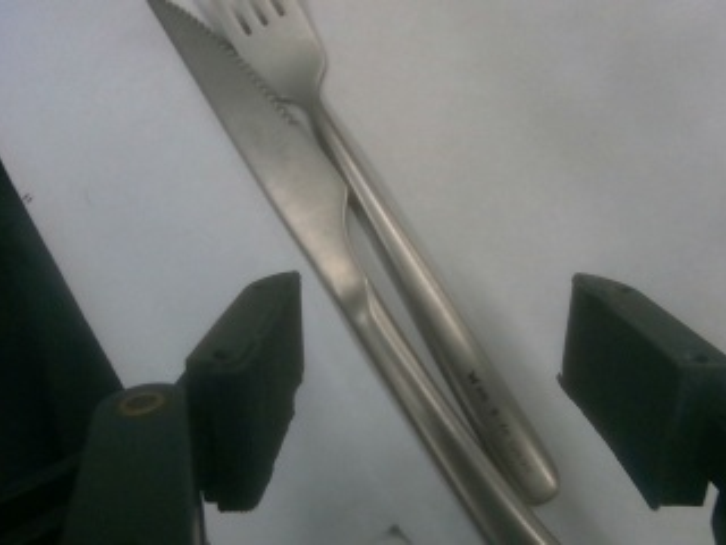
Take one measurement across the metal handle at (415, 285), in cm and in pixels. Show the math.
Actual span ~ 12.9 cm
Edge pixels: (309, 111), (546, 499)
Span in the image = sqrt((546 - 309)**2 + (499 - 111)**2) = 455 px
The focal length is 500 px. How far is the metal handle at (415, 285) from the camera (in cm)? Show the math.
Depth = focal length * actual span / span in the image = 500 * 12.9 / 455 = 14.2 cm
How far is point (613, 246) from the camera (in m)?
0.138
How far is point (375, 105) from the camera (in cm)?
14.9
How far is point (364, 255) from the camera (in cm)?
14.4
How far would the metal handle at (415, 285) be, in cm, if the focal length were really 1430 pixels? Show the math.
Depth = focal length * actual span / span in the image = 1430 * 12.9 / 455 = 40.5 cm
